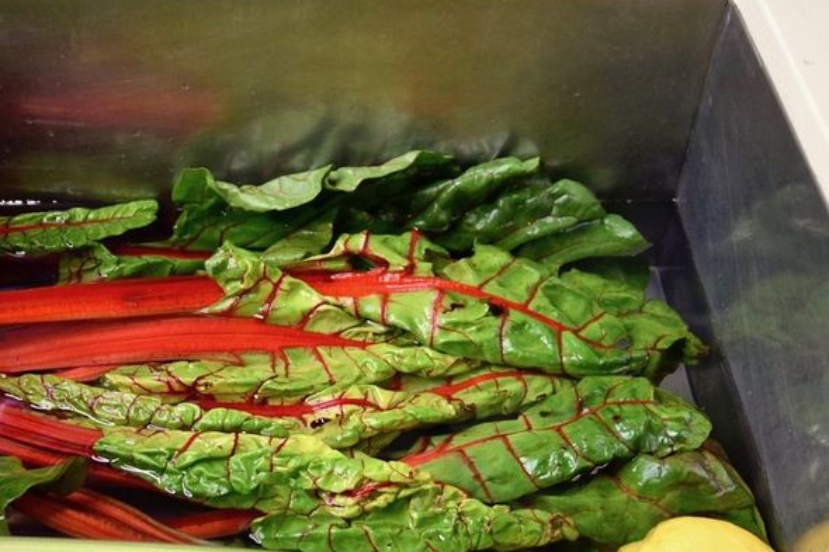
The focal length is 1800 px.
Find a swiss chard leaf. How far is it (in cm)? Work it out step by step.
Location: (562, 437)
Edge pixels: (406, 462), (701, 412)
Size in the image = sqrt((701 - 406)^2 + (462 - 412)^2) = 299 px
True size: about 12.9 cm
Distance from the camera = focal length * true size / size in the image = 1800 * 12.9 / 299 = 77.7 cm
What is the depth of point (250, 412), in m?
0.803
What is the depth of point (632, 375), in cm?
82.0
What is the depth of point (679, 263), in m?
0.902
